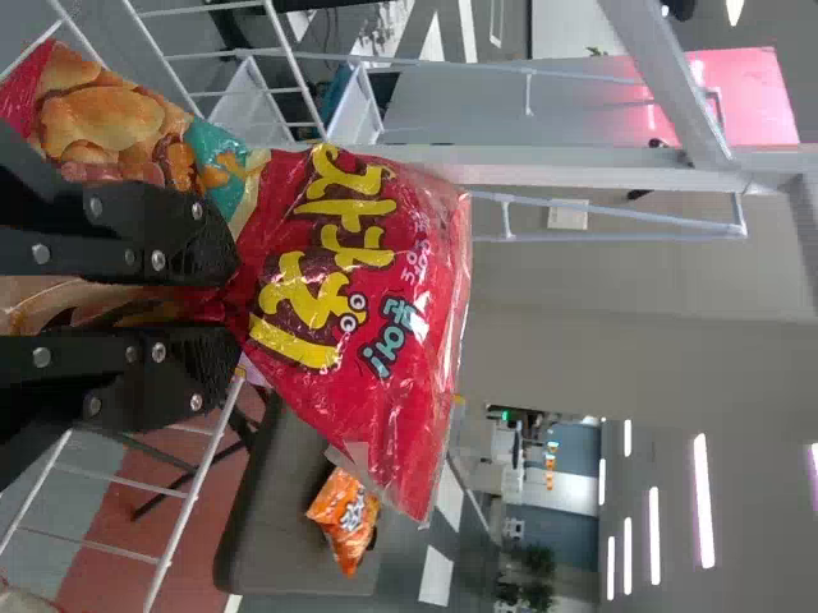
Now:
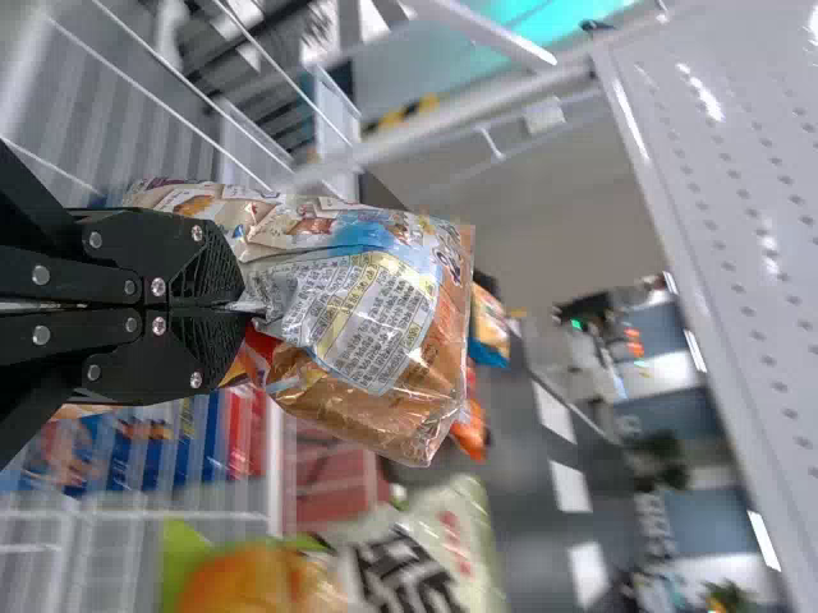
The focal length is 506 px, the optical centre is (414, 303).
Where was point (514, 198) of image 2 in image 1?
[505, 284]
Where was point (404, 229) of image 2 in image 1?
moved
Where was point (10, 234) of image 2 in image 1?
on the gripper
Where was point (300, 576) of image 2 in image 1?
out of view
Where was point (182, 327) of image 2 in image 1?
on the gripper
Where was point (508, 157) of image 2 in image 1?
[517, 240]
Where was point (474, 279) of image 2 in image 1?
hidden
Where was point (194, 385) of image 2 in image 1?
on the gripper
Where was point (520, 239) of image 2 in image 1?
[493, 328]
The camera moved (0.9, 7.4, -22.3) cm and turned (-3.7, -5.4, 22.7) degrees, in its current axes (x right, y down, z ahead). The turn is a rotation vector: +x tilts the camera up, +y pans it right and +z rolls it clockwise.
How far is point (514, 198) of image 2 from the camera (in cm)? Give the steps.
Match in image 1: (505, 284)
Lens distortion: small
Corrected for the turn = (505, 284) rotated by (3.7, 5.4, -22.7) degrees = (533, 207)
Shift in x = 533 − 514 = 19 px
Pixels from centre = 533 − 414 = 119 px
Depth = (focal length × move right − pixels from centre × move ahead) ÷ shift = (506 × 0.9 − 119 × (-22.3)) ÷ 19 = (455.4 − (-2653.7)) ÷ 19 = 3109.1 ÷ 19 = 163.6 cm
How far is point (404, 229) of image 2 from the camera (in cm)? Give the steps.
Match in image 1: it moved, so can't triangulate
Estimated depth ≈ 17.5 cm
